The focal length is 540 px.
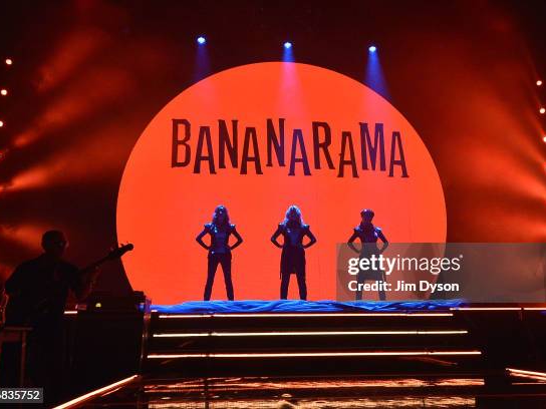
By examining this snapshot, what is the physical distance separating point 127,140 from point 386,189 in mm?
4058

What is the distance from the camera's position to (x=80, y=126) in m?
8.17

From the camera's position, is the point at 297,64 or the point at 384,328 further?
the point at 297,64

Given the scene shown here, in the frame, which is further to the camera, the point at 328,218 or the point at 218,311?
the point at 328,218

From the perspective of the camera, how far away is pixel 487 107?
9010 mm

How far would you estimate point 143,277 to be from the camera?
25.5 feet

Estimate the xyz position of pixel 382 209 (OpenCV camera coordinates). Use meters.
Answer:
(1.71, 0.07, 8.34)

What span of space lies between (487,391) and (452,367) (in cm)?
132

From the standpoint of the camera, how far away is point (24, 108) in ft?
26.2

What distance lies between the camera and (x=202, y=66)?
8557 millimetres

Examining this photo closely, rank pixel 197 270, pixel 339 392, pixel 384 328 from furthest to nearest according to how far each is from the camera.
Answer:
pixel 197 270 → pixel 384 328 → pixel 339 392

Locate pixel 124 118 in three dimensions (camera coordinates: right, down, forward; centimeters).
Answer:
(-227, -132, 830)

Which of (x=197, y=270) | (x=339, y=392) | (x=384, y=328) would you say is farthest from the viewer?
(x=197, y=270)

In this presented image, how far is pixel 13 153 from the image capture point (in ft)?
25.7

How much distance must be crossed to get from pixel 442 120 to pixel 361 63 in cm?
164

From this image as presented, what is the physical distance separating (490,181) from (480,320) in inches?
146

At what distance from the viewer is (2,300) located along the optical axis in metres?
4.07

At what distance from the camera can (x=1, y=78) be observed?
794 centimetres

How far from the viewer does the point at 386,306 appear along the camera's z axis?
6075mm

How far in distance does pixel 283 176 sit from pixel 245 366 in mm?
3873

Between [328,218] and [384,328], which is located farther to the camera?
[328,218]

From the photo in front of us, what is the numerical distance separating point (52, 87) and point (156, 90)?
4.96ft

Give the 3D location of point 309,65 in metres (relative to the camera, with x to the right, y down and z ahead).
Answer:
(0.60, -2.26, 8.77)
